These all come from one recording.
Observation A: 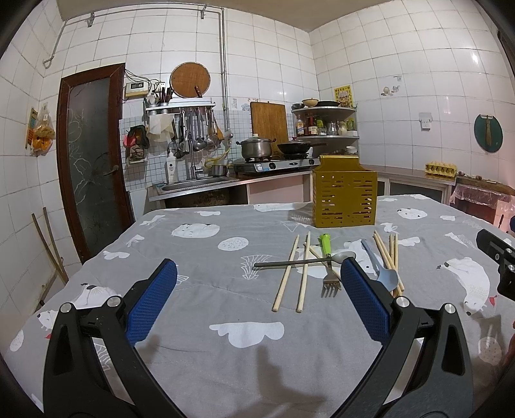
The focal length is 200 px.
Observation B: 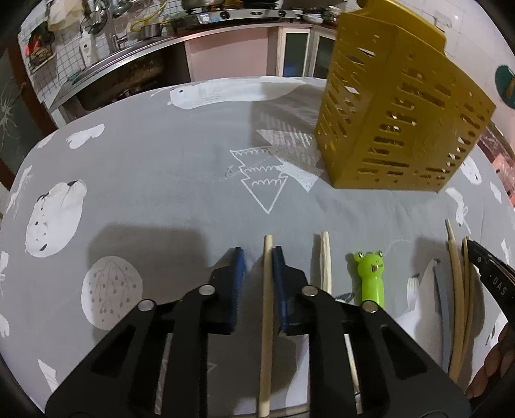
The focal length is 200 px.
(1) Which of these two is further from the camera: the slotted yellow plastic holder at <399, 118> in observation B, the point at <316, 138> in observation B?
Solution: the point at <316, 138> in observation B
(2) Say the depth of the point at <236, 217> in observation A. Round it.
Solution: 21 in
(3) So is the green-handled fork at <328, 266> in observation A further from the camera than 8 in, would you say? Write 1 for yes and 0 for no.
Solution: 1
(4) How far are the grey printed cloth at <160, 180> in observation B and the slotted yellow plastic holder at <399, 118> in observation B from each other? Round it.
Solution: 7 in
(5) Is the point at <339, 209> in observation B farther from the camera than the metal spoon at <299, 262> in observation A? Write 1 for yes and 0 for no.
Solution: 0
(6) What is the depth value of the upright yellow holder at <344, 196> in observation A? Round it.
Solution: 17 in
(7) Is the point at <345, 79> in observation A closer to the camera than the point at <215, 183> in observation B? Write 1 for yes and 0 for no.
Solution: 0
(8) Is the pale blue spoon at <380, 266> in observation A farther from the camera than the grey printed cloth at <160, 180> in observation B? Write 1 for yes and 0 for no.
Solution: 1
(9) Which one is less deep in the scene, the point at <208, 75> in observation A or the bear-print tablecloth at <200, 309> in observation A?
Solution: the bear-print tablecloth at <200, 309> in observation A
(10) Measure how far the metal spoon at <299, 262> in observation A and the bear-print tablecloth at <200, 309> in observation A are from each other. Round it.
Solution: 7 in
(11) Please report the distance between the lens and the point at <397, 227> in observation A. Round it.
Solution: 15 in
